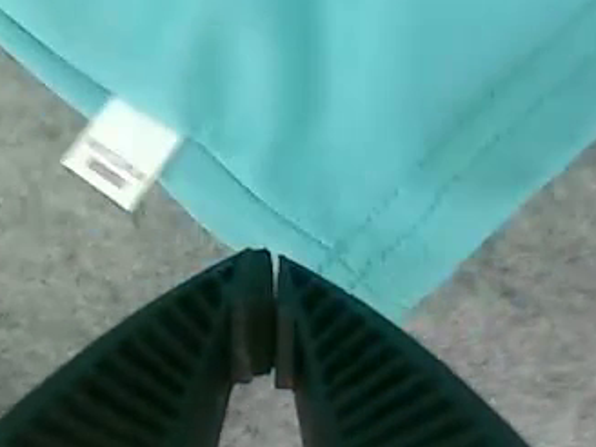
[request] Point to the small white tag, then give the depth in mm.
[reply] (120, 153), 162 mm
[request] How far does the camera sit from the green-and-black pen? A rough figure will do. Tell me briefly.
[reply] I don't see the green-and-black pen anywhere in the frame.
